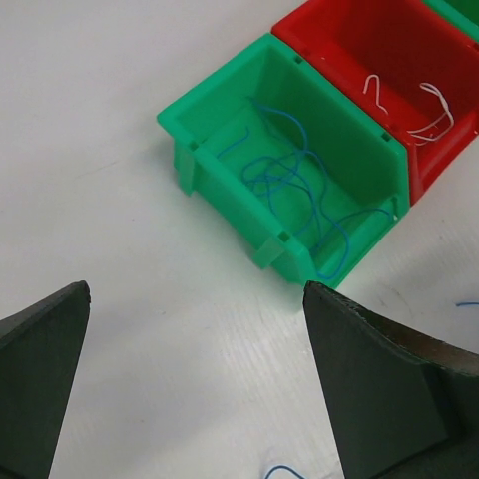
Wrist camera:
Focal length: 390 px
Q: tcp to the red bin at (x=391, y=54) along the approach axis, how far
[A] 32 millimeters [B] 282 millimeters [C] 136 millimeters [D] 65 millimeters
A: [B] 282 millimeters
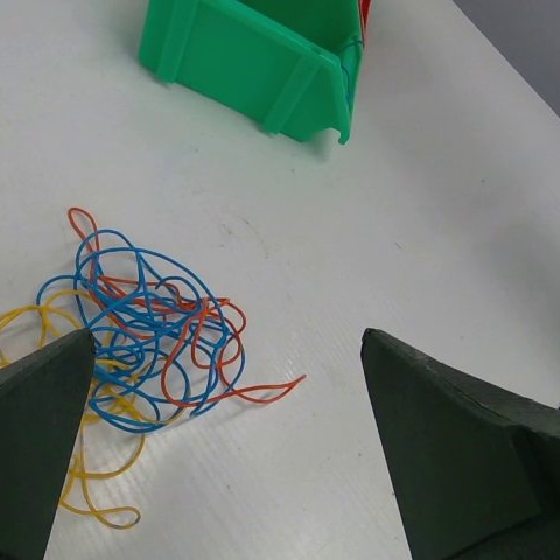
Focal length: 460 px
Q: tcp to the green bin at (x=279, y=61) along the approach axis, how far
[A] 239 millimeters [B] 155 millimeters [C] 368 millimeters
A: [A] 239 millimeters
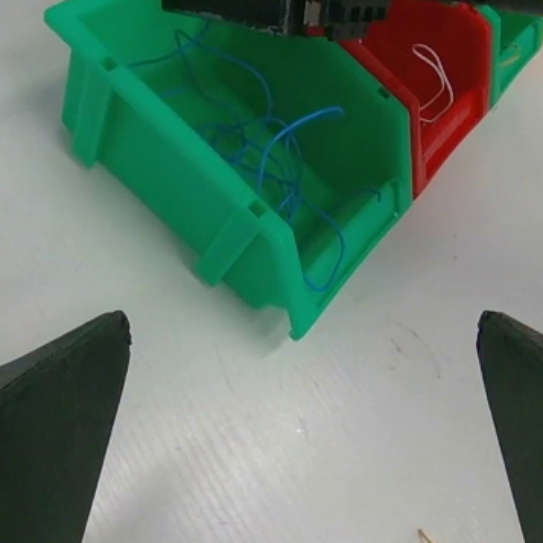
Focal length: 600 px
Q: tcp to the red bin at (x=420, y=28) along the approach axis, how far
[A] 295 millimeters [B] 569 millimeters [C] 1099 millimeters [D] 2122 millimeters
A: [A] 295 millimeters
